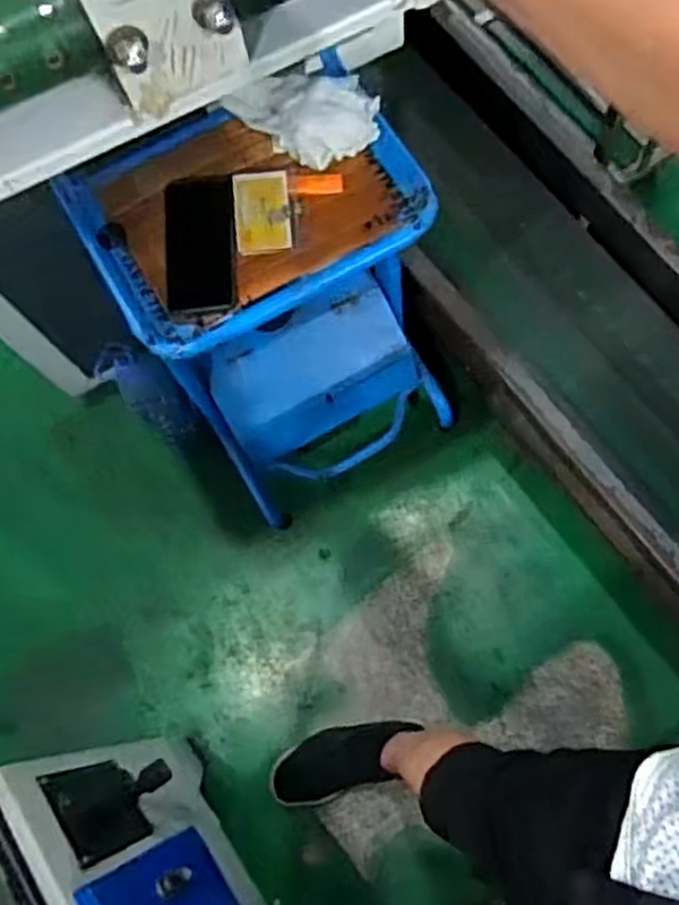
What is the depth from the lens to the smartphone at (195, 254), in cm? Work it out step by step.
Opposite edges: (199, 176), (202, 316)
True span across the line of sight ≈ 15.6 cm
Span in the image = sqrt((202 - 199)^2 + (316 - 176)^2) = 140 px
Focal length ≈ 760 px
Depth = focal length * true span / span in the image = 760 * 15.6 / 140 = 84.7 cm
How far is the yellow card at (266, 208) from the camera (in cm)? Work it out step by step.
Opposite edges: (262, 171), (262, 255)
True span across the line of sight ≈ 9.4 cm
Span in the image = 255 - 171 = 84 px
Depth = focal length * true span / span in the image = 760 * 9.4 / 84 = 85.0 cm
